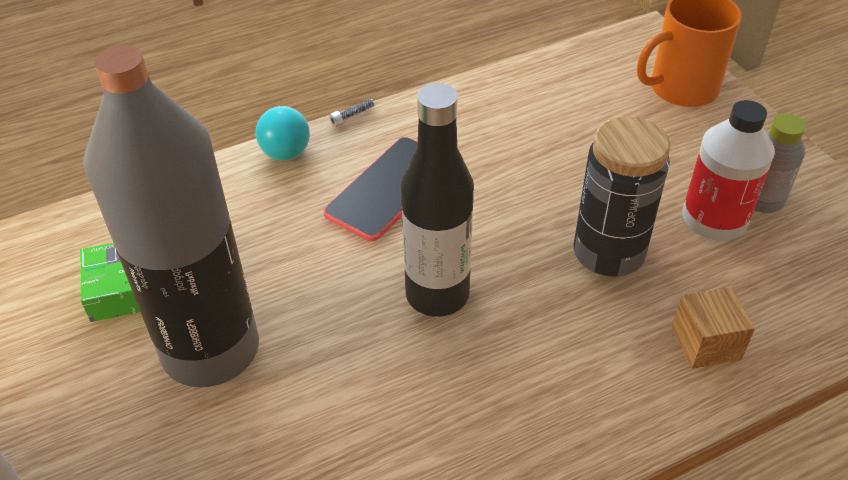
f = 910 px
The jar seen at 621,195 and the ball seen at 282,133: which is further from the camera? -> the ball
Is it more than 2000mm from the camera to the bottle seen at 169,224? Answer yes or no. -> no
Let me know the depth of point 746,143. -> ~812mm
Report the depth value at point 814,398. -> ~773mm
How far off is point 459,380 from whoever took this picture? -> ~781mm
